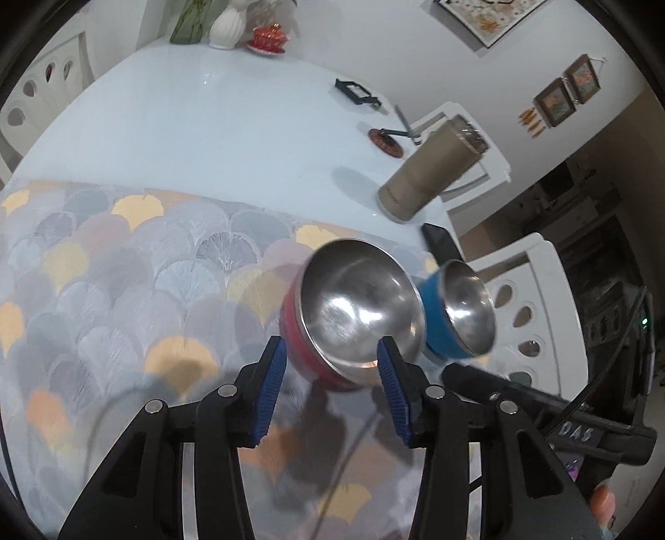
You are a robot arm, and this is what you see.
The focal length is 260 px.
How far back from the lens is the red bowl at (353, 320)? Report lengths in centimetres.

22.5

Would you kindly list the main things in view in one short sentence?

There are a pinkish-red bowl, a blue bowl, a beige flask, a patterned cloth on a white table, white chairs, vases and wall pictures.

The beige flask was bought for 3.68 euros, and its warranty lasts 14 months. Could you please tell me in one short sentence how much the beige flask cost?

The beige flask cost 3.68 euros.

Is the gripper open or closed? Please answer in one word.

Open

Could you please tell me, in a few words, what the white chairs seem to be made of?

White moulded plastic

